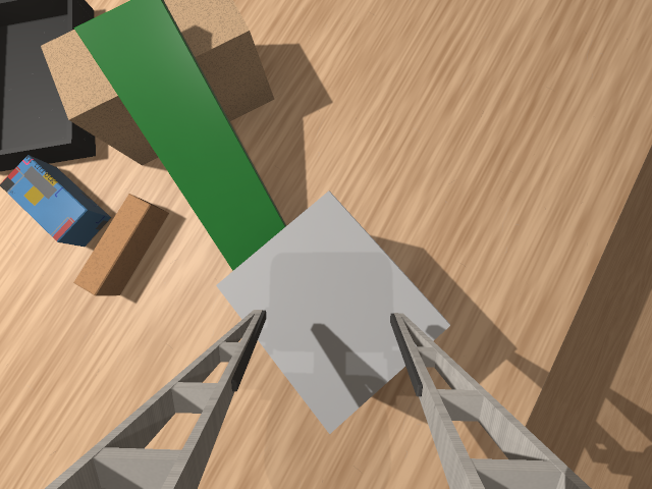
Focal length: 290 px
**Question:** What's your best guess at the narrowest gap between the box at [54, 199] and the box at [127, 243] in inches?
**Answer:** 0.9 inches

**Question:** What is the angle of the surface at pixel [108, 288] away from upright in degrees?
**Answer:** 0°

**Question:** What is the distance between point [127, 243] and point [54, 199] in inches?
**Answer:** 3.0 inches

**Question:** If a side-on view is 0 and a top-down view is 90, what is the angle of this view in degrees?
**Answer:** 80°

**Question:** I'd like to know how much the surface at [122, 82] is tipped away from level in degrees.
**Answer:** 29°

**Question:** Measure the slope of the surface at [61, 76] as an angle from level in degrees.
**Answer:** 0°

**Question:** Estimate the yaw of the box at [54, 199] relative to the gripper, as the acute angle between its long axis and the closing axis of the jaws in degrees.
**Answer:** 38°

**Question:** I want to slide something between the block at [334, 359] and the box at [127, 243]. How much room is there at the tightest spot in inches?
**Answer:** 4.1 inches

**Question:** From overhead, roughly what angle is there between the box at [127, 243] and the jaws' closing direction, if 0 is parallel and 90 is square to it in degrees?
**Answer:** 64°

